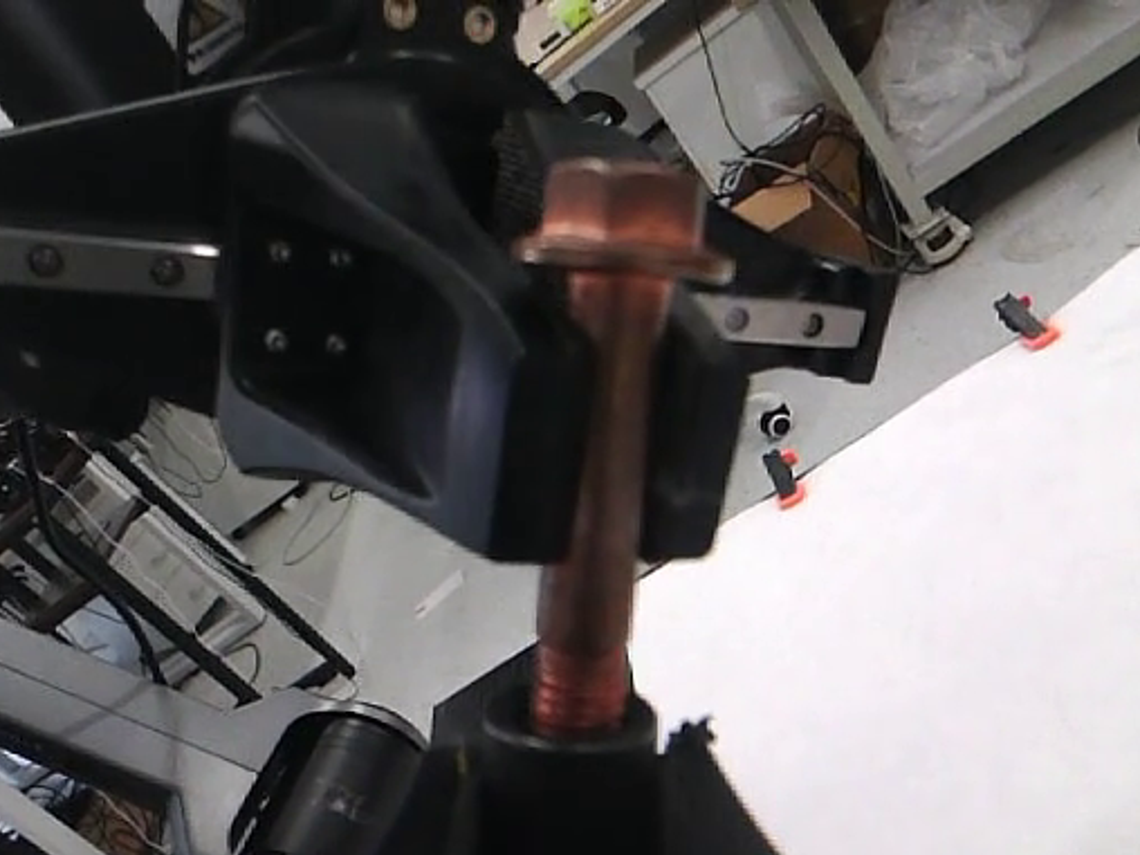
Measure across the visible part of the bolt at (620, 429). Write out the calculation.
True span: about 5.1 cm
Opposite edges: (618, 166), (623, 712)
Span in pixels = sqrt((623 - 618)^2 + (712 - 166)^2) = 546 px
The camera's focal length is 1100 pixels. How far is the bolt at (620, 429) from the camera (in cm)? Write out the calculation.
Depth = focal length * true span / span in pixels = 1100 * 5.1 / 546 = 10.3 cm
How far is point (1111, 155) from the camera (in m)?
2.274
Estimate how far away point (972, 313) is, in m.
2.175
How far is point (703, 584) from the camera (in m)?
0.694
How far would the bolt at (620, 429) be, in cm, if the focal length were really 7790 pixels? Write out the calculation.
Depth = focal length * true span / span in pixels = 7790 * 5.1 / 546 = 72.8 cm
